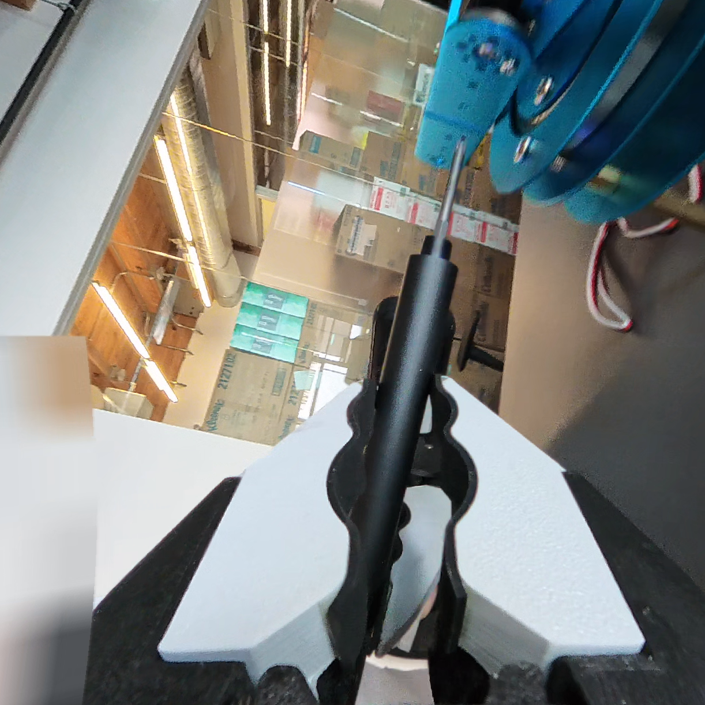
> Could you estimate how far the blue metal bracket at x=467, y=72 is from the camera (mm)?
The depth is 152 millimetres.
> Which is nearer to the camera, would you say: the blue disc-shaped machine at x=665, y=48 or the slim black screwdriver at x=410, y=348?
The nearer one is the blue disc-shaped machine.
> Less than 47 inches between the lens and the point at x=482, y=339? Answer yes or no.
no
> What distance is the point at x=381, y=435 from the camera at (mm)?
Approximately 137 millimetres.
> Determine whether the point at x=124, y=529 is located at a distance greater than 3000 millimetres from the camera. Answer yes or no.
no
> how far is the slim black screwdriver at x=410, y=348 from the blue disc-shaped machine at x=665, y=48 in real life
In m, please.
Roughly 0.086 metres in a straight line.
